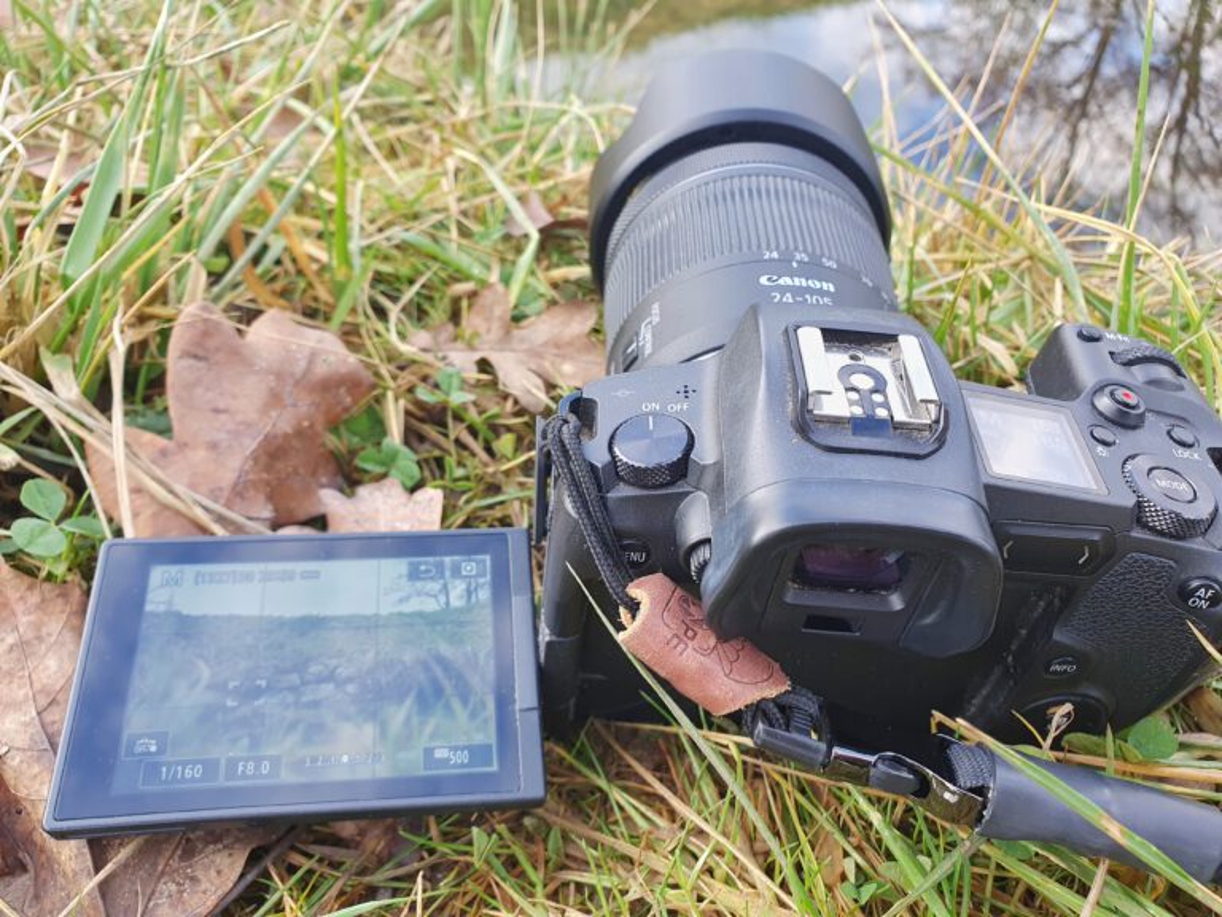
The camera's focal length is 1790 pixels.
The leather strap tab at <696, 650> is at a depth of 0.321 m.
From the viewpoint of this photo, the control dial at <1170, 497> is 0.313 m away.
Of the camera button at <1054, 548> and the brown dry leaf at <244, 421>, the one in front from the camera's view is the camera button.
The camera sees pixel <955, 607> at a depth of 0.299 m.
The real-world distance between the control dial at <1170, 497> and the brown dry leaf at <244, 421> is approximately 0.203 m.
